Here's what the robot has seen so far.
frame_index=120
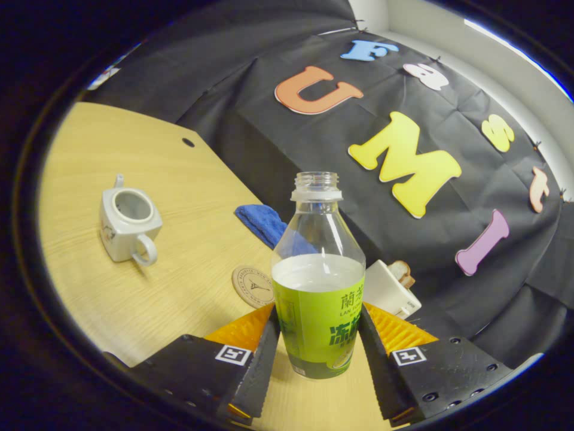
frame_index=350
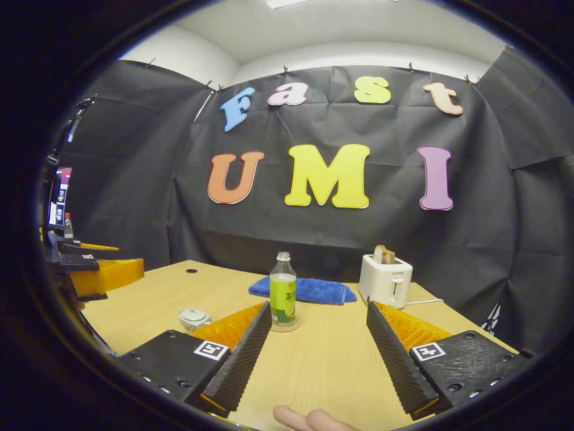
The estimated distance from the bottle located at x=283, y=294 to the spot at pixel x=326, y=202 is fifty-one centimetres.
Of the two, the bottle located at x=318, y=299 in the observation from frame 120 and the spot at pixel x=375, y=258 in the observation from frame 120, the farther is the spot at pixel x=375, y=258 in the observation from frame 120.
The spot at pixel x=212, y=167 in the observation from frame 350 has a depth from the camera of one hundred thirteen centimetres.
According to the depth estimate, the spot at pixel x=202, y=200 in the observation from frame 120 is forty-four centimetres from the camera.
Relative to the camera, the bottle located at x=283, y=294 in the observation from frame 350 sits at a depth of forty centimetres.
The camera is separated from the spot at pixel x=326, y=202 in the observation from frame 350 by eighty centimetres.
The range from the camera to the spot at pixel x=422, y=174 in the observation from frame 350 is sixty-two centimetres.
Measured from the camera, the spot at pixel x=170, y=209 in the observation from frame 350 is one hundred eighteen centimetres away.
